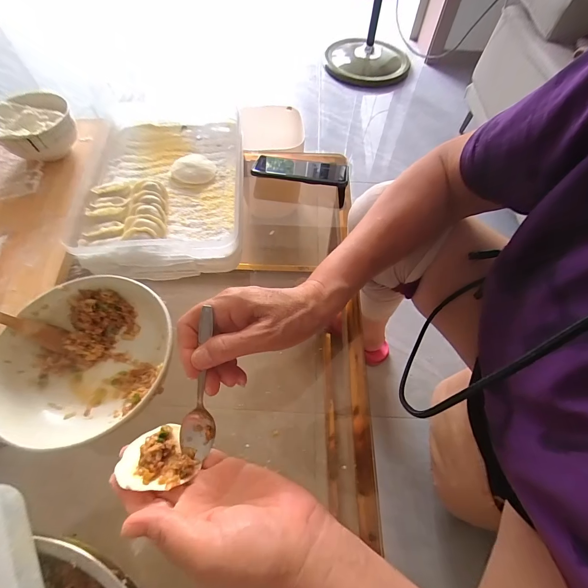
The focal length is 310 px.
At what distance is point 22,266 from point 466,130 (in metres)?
1.604

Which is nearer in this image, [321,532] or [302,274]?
[321,532]

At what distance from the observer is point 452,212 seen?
1.156 feet

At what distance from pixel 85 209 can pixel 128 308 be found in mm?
169

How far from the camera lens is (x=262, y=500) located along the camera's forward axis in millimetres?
217

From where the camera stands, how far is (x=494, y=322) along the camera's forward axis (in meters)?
0.314

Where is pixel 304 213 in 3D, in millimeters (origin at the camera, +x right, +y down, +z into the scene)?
(35, -265, 1008)

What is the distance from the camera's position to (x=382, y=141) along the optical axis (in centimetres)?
145.8

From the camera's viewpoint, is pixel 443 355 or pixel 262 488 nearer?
pixel 262 488

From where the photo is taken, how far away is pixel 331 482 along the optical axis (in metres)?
0.673

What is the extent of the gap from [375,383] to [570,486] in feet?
1.863

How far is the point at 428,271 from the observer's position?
1.342 ft

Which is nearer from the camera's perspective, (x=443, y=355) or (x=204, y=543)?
(x=204, y=543)

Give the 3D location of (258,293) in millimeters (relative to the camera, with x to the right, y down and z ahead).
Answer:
(-29, 0, 251)

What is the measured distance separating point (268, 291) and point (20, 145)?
507 mm

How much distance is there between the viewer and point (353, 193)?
1.210 meters

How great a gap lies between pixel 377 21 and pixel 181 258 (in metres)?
2.175

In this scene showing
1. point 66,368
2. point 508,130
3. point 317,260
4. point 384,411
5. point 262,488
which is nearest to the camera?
point 262,488

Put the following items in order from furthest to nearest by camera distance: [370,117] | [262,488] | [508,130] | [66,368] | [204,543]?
1. [370,117]
2. [66,368]
3. [508,130]
4. [262,488]
5. [204,543]

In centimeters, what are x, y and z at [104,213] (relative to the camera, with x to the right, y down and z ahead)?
(-26.0, -11.1, 42.4)

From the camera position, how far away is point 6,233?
445 mm

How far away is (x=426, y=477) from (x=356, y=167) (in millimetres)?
1137

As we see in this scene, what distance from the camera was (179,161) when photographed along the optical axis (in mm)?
491
